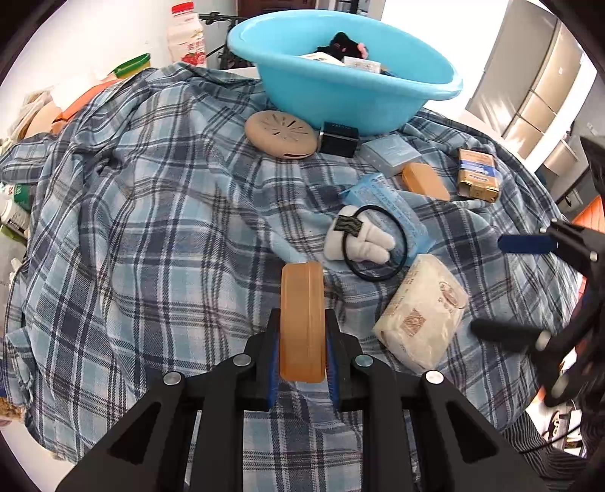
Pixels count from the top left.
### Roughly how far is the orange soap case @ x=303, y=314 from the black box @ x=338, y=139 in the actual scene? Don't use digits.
one hundred ninety-three millimetres

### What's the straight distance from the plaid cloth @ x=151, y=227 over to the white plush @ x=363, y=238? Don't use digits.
one hundred seventy-one millimetres

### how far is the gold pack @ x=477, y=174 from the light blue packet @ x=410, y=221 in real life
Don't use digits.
one hundred fifty millimetres

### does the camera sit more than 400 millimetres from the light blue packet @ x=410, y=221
no

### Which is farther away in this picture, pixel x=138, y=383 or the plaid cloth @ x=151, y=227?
the plaid cloth @ x=151, y=227

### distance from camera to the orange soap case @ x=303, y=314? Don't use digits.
one hundred seven millimetres

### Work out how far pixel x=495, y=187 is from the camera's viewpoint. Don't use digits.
two hundred one millimetres

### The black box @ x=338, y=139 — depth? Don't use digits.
two hundred twenty-three millimetres

